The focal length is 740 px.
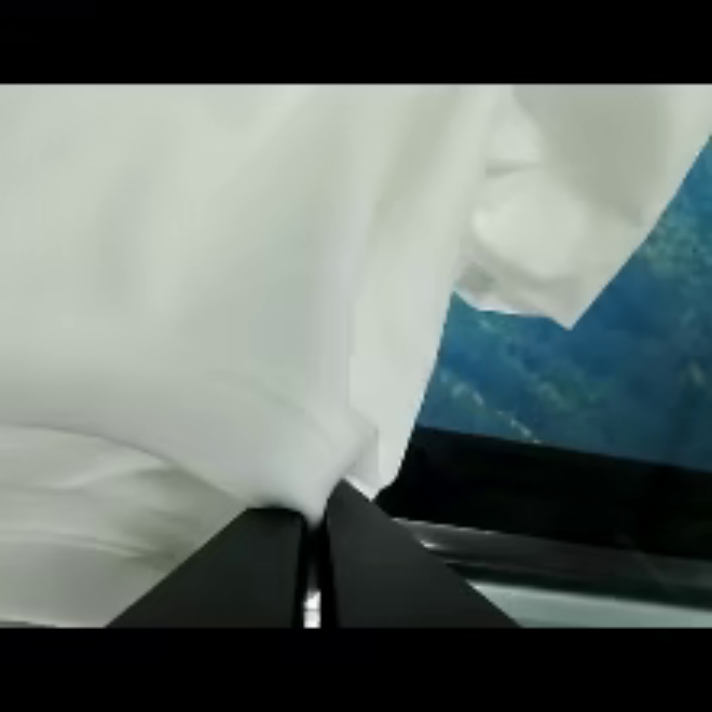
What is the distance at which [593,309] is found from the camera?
0.293 metres

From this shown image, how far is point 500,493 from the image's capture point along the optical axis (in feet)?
1.020

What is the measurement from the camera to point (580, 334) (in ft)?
0.970

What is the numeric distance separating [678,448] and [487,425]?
8.2cm

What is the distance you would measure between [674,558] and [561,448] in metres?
0.077

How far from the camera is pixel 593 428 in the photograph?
0.308 m

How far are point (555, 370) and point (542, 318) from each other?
22 millimetres

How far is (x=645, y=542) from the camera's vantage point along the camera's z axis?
1.070 feet

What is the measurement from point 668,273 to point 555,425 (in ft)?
0.235

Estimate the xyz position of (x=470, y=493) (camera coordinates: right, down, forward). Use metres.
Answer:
(0.048, 0.057, 0.309)

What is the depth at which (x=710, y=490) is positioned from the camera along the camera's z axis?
322 mm

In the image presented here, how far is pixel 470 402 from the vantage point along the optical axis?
0.297 m

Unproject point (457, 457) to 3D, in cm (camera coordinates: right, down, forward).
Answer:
(4.1, 4.2, 30.4)

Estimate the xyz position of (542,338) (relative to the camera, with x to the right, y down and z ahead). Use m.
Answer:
(0.072, -0.007, 0.294)

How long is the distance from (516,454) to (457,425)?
0.029 meters

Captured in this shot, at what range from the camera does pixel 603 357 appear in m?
0.300

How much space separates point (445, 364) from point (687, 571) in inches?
5.89

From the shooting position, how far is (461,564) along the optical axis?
0.317 metres
